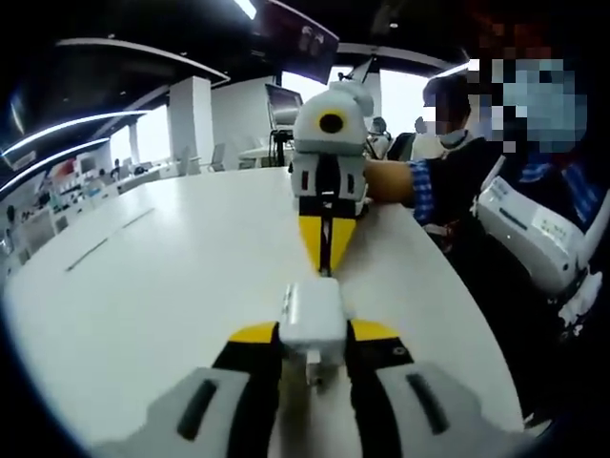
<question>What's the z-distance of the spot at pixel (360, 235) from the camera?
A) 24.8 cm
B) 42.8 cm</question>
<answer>A)</answer>
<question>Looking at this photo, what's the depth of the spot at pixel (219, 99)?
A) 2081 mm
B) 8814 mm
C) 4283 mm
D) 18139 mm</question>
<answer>C)</answer>
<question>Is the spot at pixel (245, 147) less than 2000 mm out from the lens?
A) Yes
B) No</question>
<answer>B)</answer>
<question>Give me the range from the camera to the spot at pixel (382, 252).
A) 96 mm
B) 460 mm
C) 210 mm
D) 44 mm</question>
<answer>C)</answer>
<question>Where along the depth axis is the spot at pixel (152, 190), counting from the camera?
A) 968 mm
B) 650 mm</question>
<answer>B)</answer>
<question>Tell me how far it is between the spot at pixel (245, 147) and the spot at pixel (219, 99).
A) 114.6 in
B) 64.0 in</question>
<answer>A)</answer>
